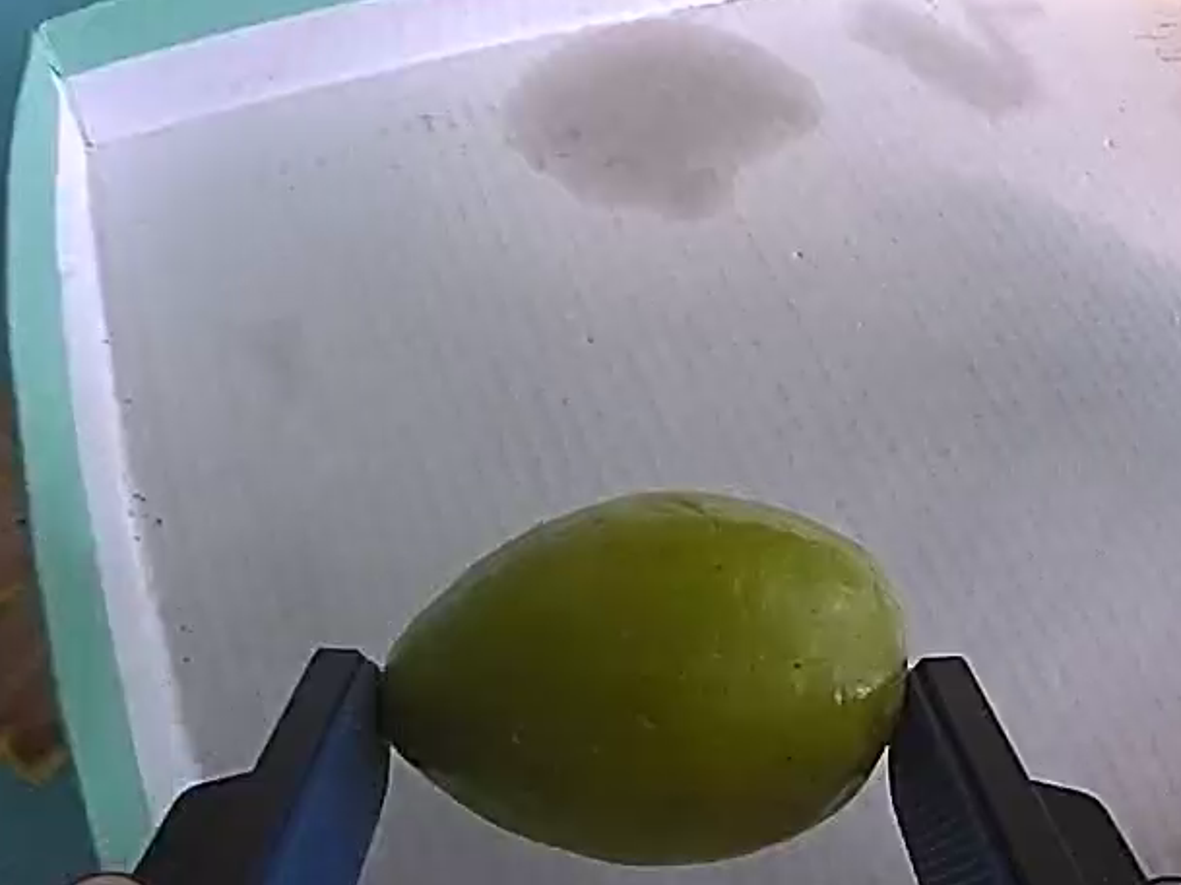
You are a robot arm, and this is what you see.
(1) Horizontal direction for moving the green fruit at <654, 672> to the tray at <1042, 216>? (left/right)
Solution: right
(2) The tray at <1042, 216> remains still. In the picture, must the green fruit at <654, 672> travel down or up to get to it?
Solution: up
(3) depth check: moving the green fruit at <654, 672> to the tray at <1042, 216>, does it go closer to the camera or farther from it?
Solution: farther
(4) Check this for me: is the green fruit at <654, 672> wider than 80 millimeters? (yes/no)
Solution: no
